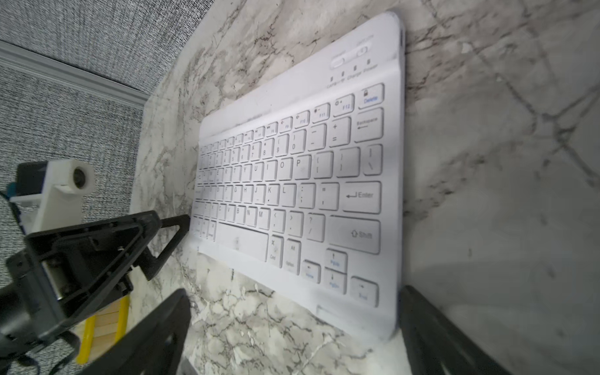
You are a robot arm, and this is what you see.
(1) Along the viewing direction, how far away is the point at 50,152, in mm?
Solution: 545 millimetres.
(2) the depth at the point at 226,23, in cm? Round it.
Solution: 29 centimetres or so.
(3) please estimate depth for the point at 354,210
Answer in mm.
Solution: Maybe 113 millimetres.
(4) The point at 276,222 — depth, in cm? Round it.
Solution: Its depth is about 15 centimetres.
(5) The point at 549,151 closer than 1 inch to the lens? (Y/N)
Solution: N
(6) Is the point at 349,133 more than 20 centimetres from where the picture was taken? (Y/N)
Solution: N
